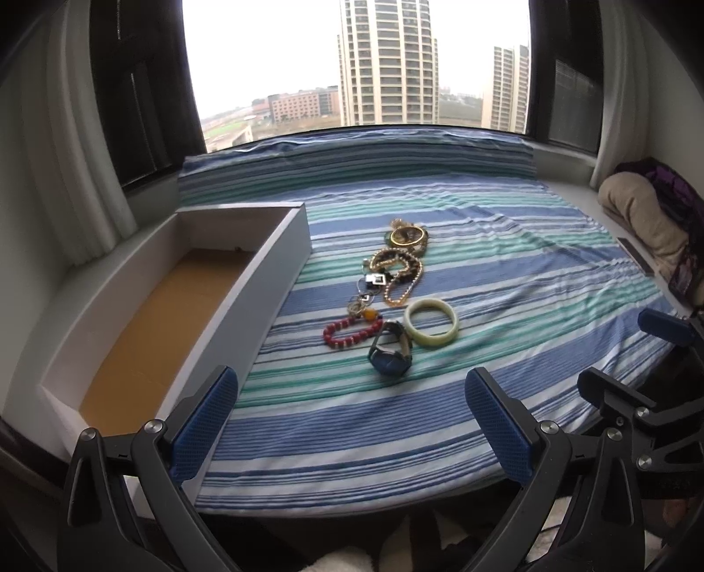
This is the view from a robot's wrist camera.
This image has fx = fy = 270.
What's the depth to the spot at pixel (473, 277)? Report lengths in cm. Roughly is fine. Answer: ~37 cm
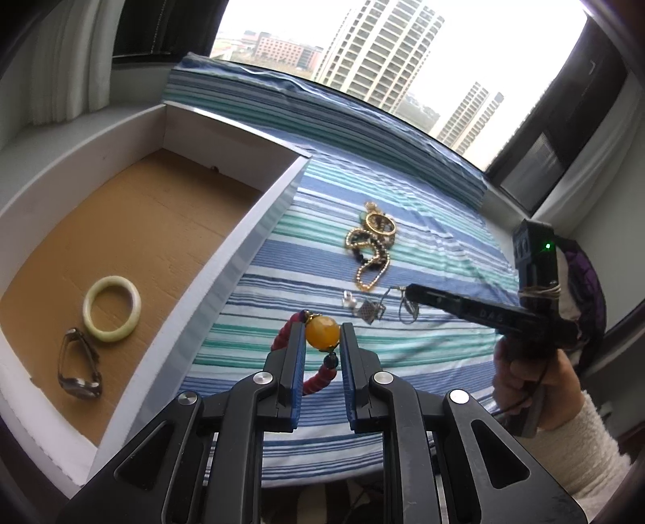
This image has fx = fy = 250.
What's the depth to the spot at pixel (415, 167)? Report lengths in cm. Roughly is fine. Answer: ~67 cm
